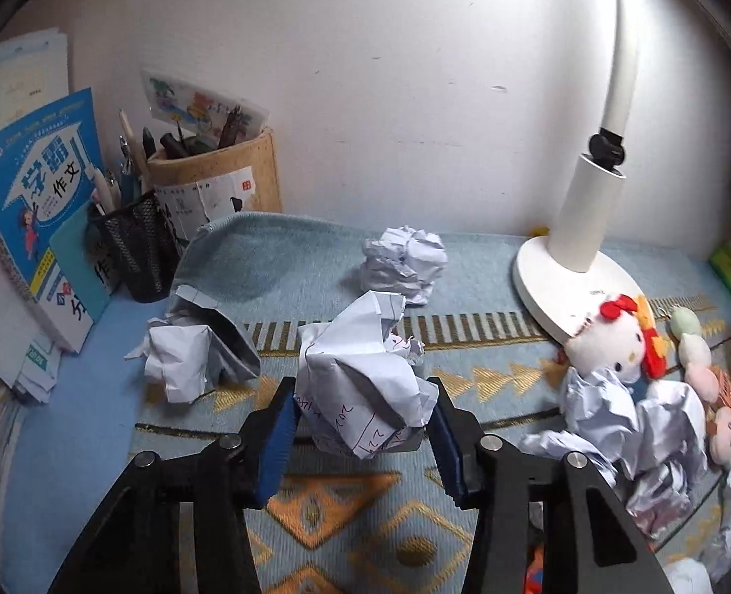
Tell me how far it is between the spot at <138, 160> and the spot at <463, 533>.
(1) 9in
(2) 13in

2

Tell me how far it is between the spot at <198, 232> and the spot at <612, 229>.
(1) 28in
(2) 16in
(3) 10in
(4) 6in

2

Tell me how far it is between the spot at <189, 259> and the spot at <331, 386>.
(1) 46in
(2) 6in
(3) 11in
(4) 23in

2

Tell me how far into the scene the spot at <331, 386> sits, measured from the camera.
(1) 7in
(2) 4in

2

